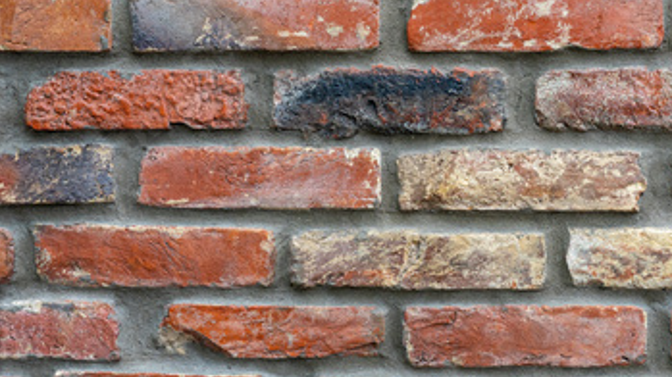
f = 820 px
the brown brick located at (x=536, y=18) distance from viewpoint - 653 millimeters
